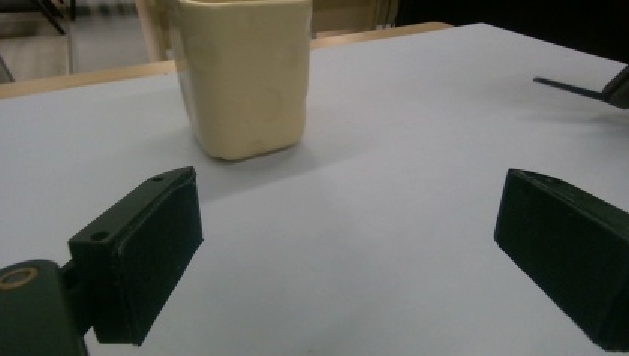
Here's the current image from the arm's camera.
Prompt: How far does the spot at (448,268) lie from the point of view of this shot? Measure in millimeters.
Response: around 183 mm

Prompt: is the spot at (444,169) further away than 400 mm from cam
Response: no

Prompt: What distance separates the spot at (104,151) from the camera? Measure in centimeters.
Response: around 25.0 cm

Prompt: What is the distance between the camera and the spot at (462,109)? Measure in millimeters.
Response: around 338 mm

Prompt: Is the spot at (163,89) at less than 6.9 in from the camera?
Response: no

